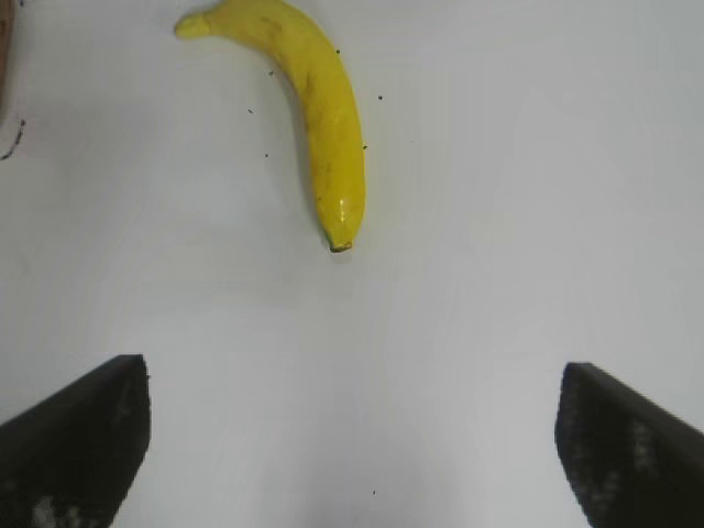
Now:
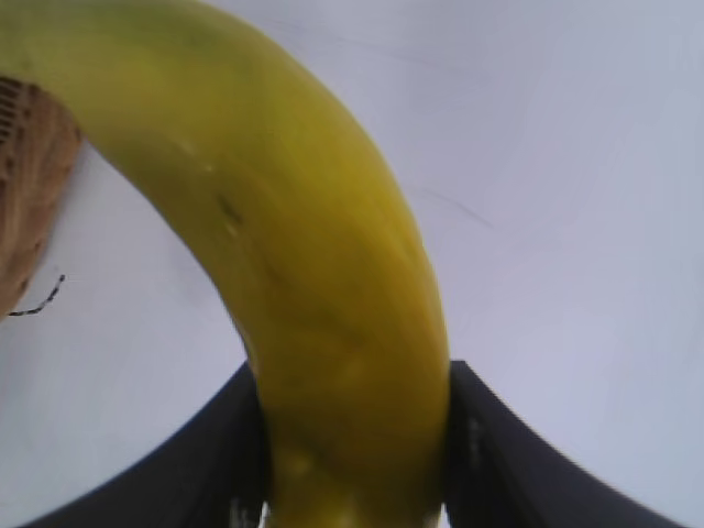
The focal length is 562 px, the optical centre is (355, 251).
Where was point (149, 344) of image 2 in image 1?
[99, 141]
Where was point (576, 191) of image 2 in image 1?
out of view
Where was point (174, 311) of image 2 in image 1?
[112, 108]
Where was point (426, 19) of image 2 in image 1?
out of view
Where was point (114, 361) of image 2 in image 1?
[76, 163]
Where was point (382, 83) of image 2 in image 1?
out of view
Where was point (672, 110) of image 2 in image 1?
out of view
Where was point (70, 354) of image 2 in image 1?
[38, 170]
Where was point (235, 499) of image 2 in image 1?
on the gripper
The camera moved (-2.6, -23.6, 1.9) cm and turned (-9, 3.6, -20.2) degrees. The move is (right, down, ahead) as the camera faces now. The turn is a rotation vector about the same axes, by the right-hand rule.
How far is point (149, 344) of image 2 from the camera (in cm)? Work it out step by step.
Match in image 1: (99, 141)
Lens distortion: small
Corrected for the turn = (99, 141) rotated by (9, -3.6, 20.2) degrees = (115, -55)
Parallax in y = -55 - 344 = -399 px
Pixels from centre = -55 - 251 = -306 px
Depth = (focal length × move down - pixels from centre × move ahead) / parallax = (562 × (-23.6) - (-306) × 1.9) / (-399) = (-13263.2 - (-581.4)) / (-399) = -12681.8 / (-399) = 31.8 cm
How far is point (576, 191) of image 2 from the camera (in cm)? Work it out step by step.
Match in image 1: out of view, so can't triangulate
Estimated depth ≈ 33.3 cm
